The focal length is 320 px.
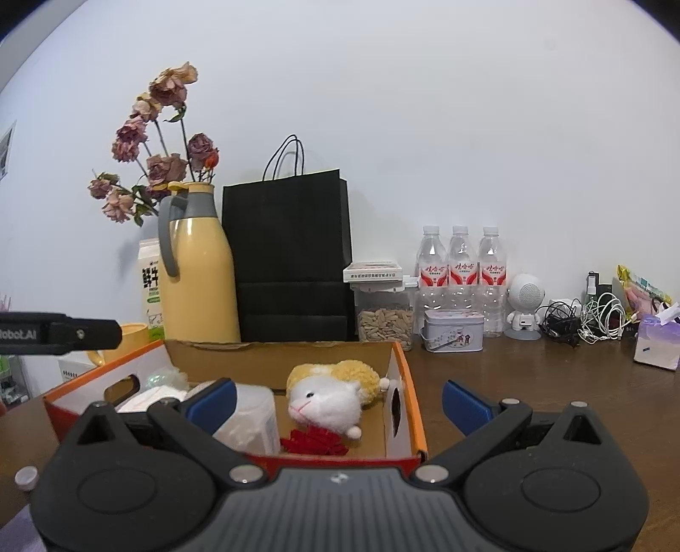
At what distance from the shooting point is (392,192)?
0.631 m

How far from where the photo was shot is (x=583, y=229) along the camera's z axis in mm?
563

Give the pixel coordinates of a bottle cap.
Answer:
(26,476)

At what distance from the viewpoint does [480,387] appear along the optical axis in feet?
1.261

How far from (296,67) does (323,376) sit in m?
0.721

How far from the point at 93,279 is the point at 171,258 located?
2.221 ft

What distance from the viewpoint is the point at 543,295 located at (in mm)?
554

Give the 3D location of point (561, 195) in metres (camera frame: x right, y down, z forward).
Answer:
(0.505, -0.253, 0.561)

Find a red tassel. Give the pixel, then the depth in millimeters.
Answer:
(314, 441), 237 millimeters

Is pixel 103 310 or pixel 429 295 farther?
pixel 103 310

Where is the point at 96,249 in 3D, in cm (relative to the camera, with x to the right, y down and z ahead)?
(-79.0, -18.4, 78.7)

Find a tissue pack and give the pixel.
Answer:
(656,339)

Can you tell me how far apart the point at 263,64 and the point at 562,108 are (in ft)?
2.475

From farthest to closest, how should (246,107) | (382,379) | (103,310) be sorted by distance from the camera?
1. (103,310)
2. (246,107)
3. (382,379)

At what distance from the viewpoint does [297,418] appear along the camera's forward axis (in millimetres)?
251

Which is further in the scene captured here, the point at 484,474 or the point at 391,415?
the point at 391,415

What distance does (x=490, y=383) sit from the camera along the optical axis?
39.3 cm

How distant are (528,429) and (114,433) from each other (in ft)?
0.375

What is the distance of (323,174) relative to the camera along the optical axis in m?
0.529

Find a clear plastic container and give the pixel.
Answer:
(250,420)

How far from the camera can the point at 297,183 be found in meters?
0.549
